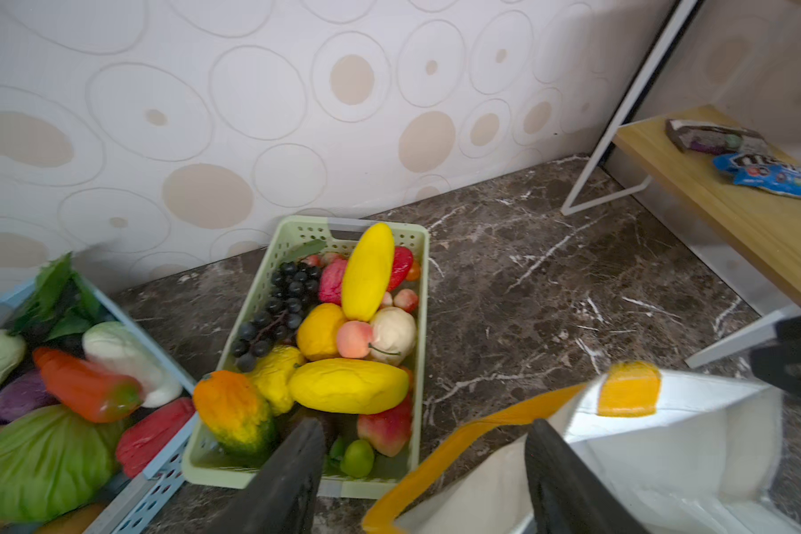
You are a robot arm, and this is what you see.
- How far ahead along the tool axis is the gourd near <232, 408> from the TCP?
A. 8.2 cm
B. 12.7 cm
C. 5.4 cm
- B
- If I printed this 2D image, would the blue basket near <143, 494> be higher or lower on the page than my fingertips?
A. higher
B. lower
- B
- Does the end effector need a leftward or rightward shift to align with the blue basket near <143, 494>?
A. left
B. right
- A
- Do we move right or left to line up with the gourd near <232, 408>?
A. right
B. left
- B
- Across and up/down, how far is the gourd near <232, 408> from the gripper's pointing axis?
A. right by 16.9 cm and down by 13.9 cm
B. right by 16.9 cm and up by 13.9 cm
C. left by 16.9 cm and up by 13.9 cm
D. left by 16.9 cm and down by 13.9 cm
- D
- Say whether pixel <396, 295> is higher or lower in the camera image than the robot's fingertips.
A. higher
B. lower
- A
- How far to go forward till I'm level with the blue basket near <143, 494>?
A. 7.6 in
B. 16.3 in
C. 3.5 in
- C
